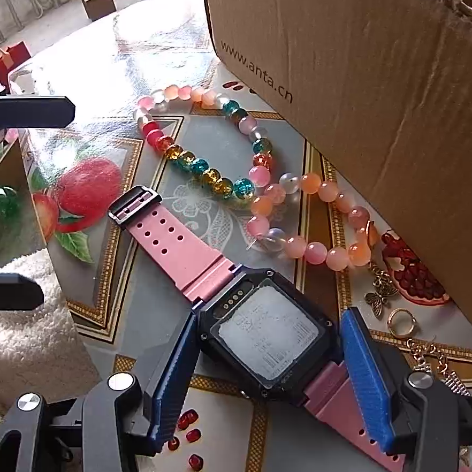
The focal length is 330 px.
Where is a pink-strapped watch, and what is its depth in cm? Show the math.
Position in the image: (258, 325)
Opposite edges: (231, 365), (300, 292)
Size in pixels = √((300 - 231)² + (365 - 292)²) = 100 px
Actual size ≈ 3.8 cm
Distance = focal length × actual size / size in pixels = 330 × 3.8 / 100 = 12.5 cm
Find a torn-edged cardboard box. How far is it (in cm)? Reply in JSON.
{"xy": [454, 107], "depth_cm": 8.5}
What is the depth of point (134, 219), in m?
0.156
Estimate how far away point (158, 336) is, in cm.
14.0
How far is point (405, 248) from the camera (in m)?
0.157
